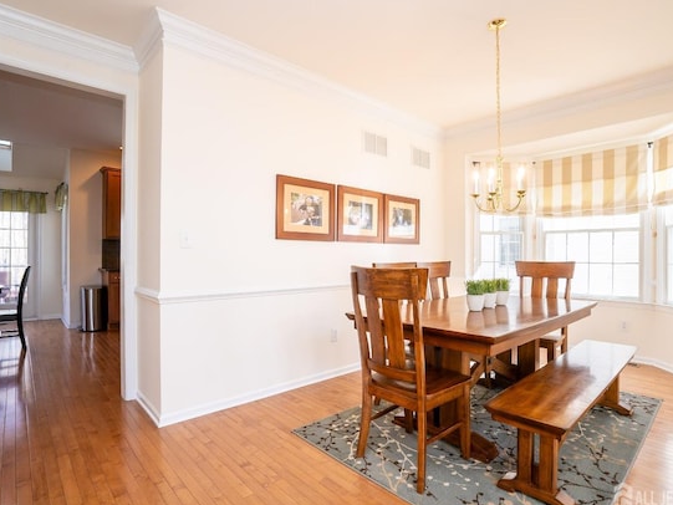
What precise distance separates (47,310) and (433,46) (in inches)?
314

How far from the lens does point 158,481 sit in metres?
2.00

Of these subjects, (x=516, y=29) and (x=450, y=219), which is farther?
(x=450, y=219)

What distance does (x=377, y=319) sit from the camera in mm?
2072

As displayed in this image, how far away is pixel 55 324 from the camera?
6.65m

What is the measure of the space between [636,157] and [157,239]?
15.7 ft

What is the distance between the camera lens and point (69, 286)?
616 cm

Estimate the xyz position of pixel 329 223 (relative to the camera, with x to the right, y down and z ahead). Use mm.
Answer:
(-67, -277, 3646)

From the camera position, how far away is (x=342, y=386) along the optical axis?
135 inches

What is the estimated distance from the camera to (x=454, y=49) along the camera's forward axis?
301 cm

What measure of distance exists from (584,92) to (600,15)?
1.40m

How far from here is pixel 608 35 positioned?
2.78m

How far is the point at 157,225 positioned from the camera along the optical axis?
2.72 metres

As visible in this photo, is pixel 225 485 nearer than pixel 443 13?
Yes

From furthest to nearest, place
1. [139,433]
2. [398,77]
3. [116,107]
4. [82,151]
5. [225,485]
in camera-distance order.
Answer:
[82,151] → [116,107] → [398,77] → [139,433] → [225,485]

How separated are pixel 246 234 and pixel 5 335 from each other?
4641 millimetres

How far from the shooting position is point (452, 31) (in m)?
2.78

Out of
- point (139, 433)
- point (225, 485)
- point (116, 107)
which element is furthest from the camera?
point (116, 107)

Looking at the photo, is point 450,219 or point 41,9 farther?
point 450,219

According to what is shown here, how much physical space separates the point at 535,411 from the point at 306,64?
3.04 meters

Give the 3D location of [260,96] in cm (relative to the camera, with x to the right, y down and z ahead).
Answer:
(-62, -128, 316)

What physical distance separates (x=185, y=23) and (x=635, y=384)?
4700mm

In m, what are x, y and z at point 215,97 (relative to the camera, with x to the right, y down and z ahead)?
(-0.90, -1.16, 2.91)
